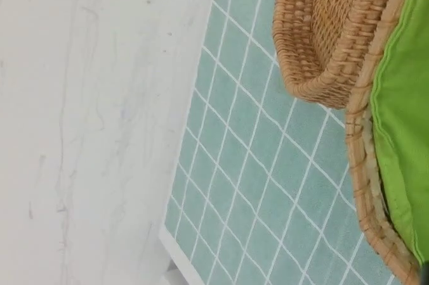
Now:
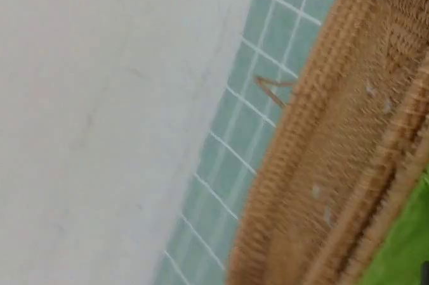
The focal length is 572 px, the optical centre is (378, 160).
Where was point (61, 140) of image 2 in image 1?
out of view
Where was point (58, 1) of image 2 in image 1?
out of view
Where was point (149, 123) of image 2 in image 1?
out of view
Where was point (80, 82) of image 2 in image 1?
out of view
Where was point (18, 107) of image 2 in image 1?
out of view
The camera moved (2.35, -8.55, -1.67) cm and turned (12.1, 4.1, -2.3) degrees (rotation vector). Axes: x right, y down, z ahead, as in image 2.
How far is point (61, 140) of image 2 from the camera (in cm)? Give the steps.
Match in image 1: out of view, so can't triangulate
Depth by eye ≈ 46.5 cm
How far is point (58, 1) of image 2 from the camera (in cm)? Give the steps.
Match in image 1: out of view, so can't triangulate
Depth by eye ≈ 41.9 cm
